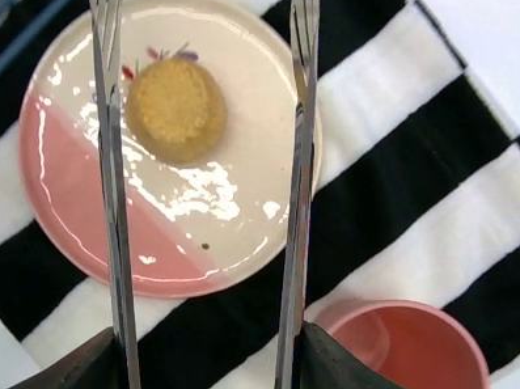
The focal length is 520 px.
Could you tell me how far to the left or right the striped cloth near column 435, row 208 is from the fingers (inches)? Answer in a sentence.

The off-center distance of the striped cloth near column 435, row 208 from the gripper centerline is 5.9 inches right.

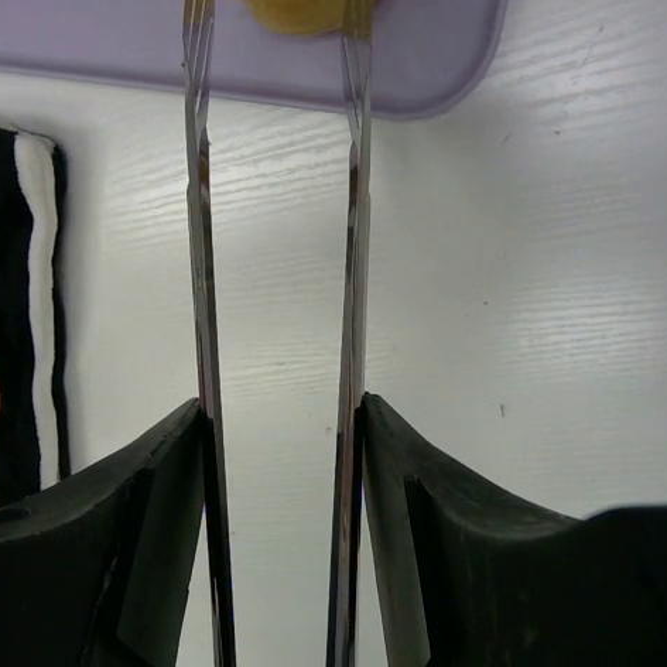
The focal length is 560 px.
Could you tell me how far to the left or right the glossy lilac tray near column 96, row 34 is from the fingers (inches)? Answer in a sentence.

The off-center distance of the glossy lilac tray near column 96, row 34 from the gripper centerline is 3.7 inches left.

